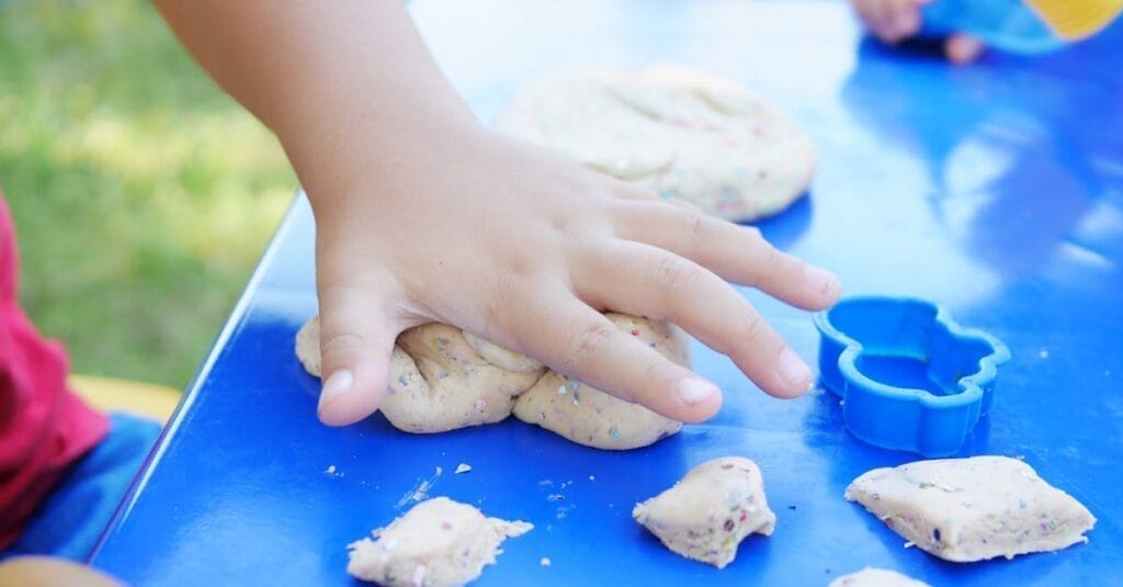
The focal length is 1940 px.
(1) does the blue cookie cutter @ (x=906, y=371) sit further than 30 cm away from the lens
Solution: Yes.
(2) what is distance of the lump of dough @ (x=499, y=377) to the camera
In centimetres, please. Roughly is fine. Reply in plain English.
Solution: It's roughly 42 cm from the lens.
(3) Can you see whether the spot at (x=217, y=464) or the spot at (x=558, y=12) is farther from the camera? Reply in plain English.
Solution: The spot at (x=558, y=12) is the more distant one.
(4) What distance is there between the lump of dough @ (x=499, y=377) and the spot at (x=558, y=12) (centimetres)? Roughly is fine. Reply in plain English.
Solution: I get 27 cm.
(5) Work out how far the spot at (x=1111, y=417) is from the camera's viewpoint. In centimetres, please. Roughly is fine. Reply in plain English.
Solution: Its depth is about 43 cm.
(6) Depth to the spot at (x=530, y=184), please. In centimetres, please. Roughly is fine. Reply in plain English.
Solution: It's roughly 44 cm from the lens.
(7) distance from the spot at (x=530, y=184) to the blue cookie cutter @ (x=906, y=371) (centimetres)? Roughly is fine. Reply in plain English.
Solution: Best guess: 10 cm.
(8) How far is it from the spot at (x=217, y=464) over to the spot at (x=1111, y=417) (centimetres)? Roughly is fine. Reply in plain English.
Solution: approx 19 cm
